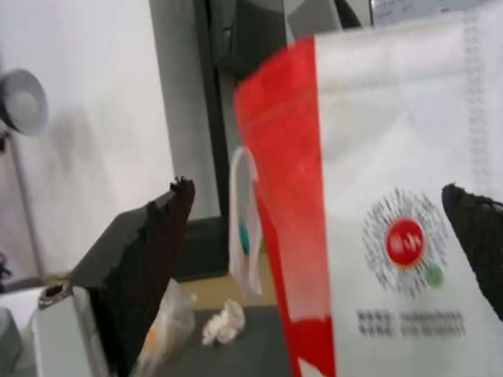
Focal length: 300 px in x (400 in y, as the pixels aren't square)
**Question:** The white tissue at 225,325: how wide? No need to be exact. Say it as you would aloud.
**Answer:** five centimetres

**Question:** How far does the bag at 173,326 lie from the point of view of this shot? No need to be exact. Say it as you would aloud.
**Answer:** forty-eight centimetres

